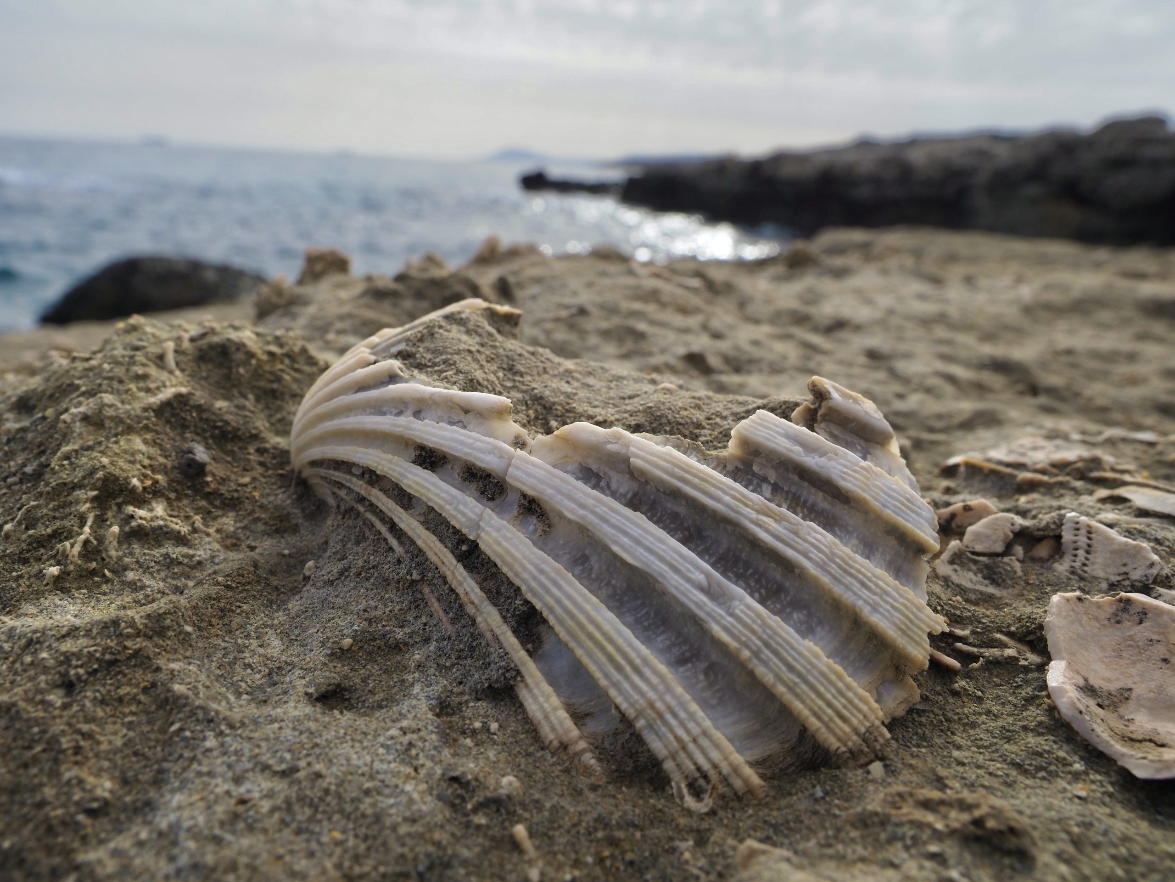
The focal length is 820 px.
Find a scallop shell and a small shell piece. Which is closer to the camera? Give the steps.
Scallop shell: at (657, 559), depth ~ 11.5 cm
Small shell piece: at (1105, 554), depth ~ 14.5 cm
Comparison: 11.5 < 14.5
Answer: scallop shell
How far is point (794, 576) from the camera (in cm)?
11.8
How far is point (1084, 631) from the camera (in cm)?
12.8
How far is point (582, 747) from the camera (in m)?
0.111
